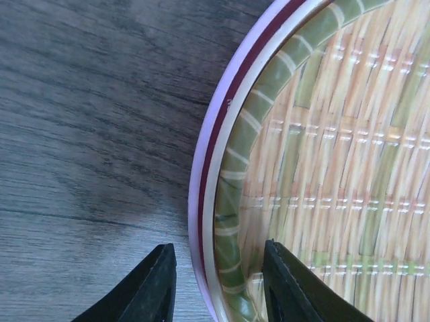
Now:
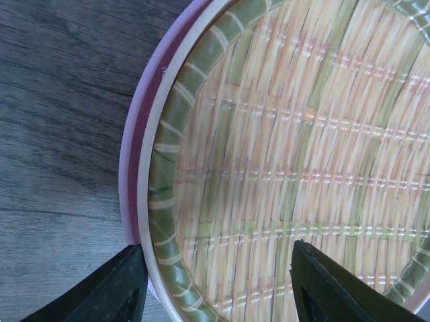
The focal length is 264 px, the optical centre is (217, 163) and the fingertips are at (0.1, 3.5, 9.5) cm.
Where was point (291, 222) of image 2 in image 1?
[372, 257]
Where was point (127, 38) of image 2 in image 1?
[202, 43]
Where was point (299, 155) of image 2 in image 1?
[382, 181]
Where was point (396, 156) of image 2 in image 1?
out of view
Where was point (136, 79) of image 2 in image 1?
[208, 86]
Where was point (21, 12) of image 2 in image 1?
[103, 18]
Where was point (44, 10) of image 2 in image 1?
[124, 16]
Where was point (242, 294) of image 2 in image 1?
out of view
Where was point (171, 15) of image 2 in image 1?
[249, 17]
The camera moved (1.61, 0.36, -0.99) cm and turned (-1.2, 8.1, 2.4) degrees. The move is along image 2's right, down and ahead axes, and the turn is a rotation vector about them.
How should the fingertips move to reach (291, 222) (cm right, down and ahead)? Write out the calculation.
Same point in image 1: (372, 257)
Lens distortion: small
With the camera's turn undone = (372, 257) rotated by (1.2, -8.1, -2.4) degrees = (328, 239)
Shift in x = 328 − 291 = 37 px
Pixels from centre = 328 − 217 = 111 px
Depth = (focal length × move right − pixels from centre × move ahead) ÷ shift = (264 × 1.61 − 111 × (-0.99)) ÷ 37 = (425.04 − (-109.89)) ÷ 37 = 534.93 ÷ 37 = 14.5 cm
Right of the camera = (x − centre x) × depth ÷ focal length = (291 − 217) × 14.5 ÷ 264 = 4.1 cm
Down from the camera = (y − centre y) × depth ÷ focal length = (222 − 163) × 14.5 ÷ 264 = 3.2 cm
Offset = (right, down, depth) − fingertips = (4.1, 3.2, 14.5) − (0.1, 3.5, 9.5) = (4.0, -0.3, 5.0) cm
If I closed now, would that point be between the fingertips? no
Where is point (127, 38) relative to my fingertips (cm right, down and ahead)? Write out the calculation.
Same point in image 1: (202, 43)
Lens distortion: small
With the camera's turn undone = (202, 43) rotated by (1.2, -8.1, -2.4) degrees = (158, 35)
Shift in x = 158 − 127 = 31 px
Pixels from centre = 158 − 217 = -59 px
Depth = (focal length × move right − pixels from centre × move ahead) ÷ shift = (264 × 1.61 − (-59) × (-0.99)) ÷ 31 = (425.04 − 58.41) ÷ 31 = 366.63 ÷ 31 = 11.8 cm
Right of the camera = (x − centre x) × depth ÷ focal length = (127 − 217) × 11.8 ÷ 264 = -4.0 cm
Down from the camera = (y − centre y) × depth ÷ focal length = (38 − 163) × 11.8 ÷ 264 = -5.6 cm
Offset = (right, down, depth) − fingertips = (-4.0, -5.6, 11.8) − (0.1, 3.5, 9.5) = (-4.1, -9.1, 2.3) cm
If I closed now, would that point be between the fingertips? no
